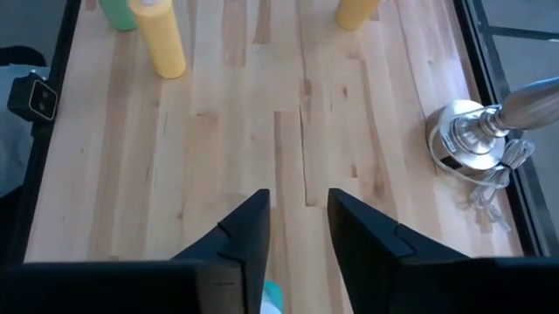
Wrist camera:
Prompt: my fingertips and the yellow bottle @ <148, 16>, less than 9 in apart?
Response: no

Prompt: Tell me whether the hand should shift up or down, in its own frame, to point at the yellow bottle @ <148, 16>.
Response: up

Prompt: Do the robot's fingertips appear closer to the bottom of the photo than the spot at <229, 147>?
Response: yes

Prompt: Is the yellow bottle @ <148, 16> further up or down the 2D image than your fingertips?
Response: up

